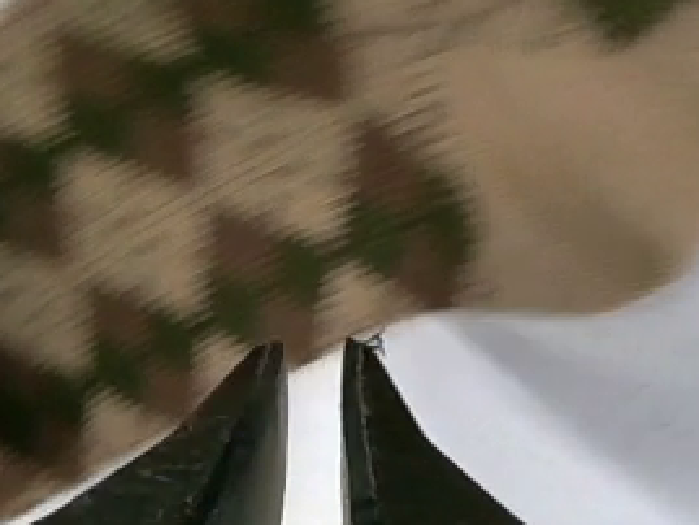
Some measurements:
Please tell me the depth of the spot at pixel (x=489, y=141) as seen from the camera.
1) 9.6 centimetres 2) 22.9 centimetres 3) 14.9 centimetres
3

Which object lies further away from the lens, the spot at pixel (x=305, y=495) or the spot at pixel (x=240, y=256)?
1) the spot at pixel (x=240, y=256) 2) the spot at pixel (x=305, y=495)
2

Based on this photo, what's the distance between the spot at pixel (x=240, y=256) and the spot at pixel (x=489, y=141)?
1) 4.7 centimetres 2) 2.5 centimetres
1

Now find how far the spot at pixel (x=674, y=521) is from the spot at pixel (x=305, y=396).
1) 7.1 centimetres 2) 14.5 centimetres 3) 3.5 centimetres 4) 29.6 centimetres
1

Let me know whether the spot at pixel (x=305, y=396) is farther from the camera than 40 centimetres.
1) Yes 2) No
2

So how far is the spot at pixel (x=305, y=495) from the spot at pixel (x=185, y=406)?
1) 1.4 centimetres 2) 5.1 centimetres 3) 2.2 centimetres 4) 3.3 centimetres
4

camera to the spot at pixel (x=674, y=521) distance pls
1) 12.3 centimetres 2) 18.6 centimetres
2

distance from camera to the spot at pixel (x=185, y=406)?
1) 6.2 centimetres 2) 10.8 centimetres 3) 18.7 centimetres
3

